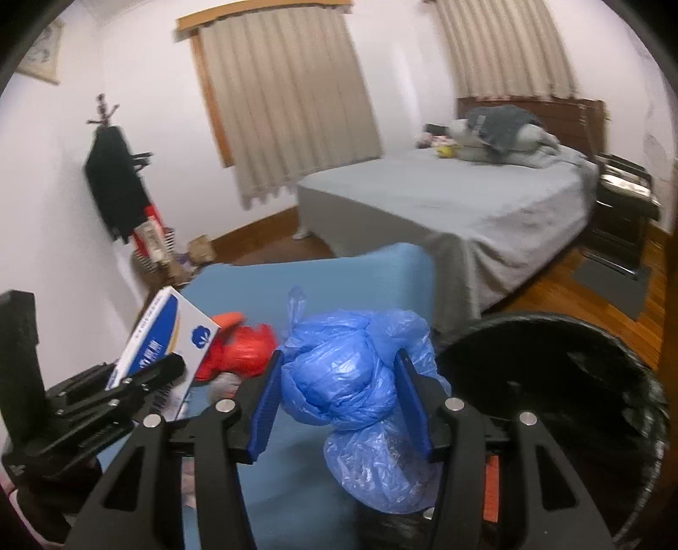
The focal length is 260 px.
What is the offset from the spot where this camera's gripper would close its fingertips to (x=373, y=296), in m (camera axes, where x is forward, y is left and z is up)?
(0.281, -0.053, 0.023)

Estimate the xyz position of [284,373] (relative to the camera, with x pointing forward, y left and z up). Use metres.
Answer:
(0.110, 0.024, -0.038)

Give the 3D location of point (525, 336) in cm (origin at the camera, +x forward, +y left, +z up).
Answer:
(26.3, -23.4, -6.1)

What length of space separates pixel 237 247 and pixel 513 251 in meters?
2.39

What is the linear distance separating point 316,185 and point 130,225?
128.6 cm

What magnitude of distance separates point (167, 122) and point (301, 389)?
2.69 m

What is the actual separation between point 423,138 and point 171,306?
10.938 ft

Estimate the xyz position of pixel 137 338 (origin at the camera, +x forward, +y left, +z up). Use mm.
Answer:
(139, 141, -35)

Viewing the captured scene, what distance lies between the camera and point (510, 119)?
3.474 ft

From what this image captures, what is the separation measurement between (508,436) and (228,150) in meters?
2.61

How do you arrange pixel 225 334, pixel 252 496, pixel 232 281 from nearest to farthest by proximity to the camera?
pixel 252 496 < pixel 225 334 < pixel 232 281

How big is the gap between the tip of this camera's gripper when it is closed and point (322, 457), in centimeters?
15.4

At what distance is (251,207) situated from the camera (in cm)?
239.1

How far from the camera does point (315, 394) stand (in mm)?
103

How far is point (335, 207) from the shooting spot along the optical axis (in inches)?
55.99

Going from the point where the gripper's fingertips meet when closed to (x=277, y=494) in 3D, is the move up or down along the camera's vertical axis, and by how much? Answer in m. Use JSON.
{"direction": "down", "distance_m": 0.159}

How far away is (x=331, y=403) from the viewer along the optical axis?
102mm

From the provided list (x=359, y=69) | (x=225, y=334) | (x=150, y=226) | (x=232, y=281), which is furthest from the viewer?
(x=359, y=69)

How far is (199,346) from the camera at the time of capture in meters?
0.18

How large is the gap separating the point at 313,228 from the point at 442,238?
149.0cm

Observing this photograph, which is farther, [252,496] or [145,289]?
[145,289]

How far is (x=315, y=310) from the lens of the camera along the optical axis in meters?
0.41

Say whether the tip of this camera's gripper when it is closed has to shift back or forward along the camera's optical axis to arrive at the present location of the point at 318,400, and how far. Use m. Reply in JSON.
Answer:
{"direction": "back", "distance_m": 0.026}

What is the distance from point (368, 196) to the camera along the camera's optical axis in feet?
3.78

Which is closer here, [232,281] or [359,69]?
[232,281]

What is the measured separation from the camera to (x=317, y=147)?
2.33 metres

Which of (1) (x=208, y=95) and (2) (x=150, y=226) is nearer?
(2) (x=150, y=226)
